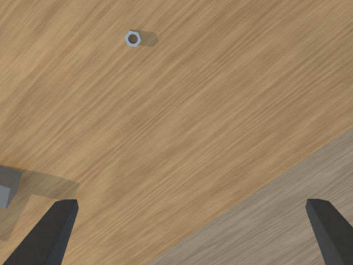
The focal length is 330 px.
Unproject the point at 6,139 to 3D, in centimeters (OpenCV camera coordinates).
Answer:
(-17.6, 0.8, 35.1)

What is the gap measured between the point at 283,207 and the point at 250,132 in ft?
3.38

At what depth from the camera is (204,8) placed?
28.9cm

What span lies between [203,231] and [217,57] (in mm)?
1128

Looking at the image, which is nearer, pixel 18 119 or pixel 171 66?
pixel 171 66

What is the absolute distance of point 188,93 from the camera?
0.33m

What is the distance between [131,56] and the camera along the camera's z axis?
1.013ft

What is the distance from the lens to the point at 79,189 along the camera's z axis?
383 millimetres

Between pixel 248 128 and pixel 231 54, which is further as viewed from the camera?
pixel 248 128

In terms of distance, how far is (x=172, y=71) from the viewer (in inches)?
12.43

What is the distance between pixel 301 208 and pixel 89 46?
1186mm

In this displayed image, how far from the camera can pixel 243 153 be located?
0.36 meters

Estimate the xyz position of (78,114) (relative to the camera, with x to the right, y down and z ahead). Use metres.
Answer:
(-0.098, -0.019, 0.337)

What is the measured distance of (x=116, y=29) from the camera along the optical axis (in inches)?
11.69

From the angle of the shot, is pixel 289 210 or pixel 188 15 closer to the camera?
pixel 188 15

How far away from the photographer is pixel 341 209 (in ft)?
4.21

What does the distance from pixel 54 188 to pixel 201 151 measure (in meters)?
0.17
